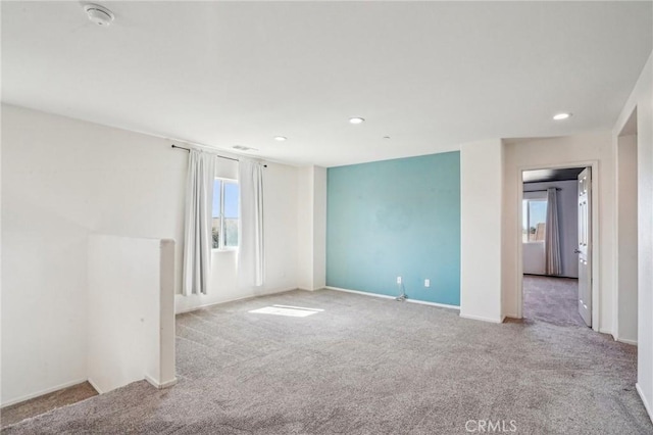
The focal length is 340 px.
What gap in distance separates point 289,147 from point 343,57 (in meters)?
2.86

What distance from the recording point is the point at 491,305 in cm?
448

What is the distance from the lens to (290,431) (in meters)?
2.10

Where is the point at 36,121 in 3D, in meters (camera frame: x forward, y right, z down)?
(3.48, -2.95, -0.98)

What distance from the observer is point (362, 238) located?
6.31 m

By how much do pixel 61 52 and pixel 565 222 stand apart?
10096 mm

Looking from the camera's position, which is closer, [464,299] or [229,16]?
[229,16]

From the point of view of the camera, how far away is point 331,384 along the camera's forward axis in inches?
107

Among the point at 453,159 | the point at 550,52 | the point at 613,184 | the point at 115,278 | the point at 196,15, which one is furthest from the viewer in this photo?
the point at 453,159

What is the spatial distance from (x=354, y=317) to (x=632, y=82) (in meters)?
3.73

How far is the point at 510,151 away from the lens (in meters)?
4.77

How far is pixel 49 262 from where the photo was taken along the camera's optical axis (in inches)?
140

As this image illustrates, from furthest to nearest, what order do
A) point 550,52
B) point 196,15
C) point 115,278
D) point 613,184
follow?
point 613,184 → point 115,278 → point 550,52 → point 196,15

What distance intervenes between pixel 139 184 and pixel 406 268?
4.17m

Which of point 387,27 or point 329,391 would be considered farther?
point 329,391

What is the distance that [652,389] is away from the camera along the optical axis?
2.20 metres

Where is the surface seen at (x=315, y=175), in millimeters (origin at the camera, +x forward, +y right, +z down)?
(6594, -206, -815)

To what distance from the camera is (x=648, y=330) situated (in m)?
2.29

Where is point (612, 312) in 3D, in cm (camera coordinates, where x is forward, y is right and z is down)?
(398, 332, 111)

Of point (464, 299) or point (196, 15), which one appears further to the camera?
point (464, 299)

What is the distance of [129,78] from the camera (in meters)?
2.67

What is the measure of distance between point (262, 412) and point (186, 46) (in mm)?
2446

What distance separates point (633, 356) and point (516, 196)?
2192mm
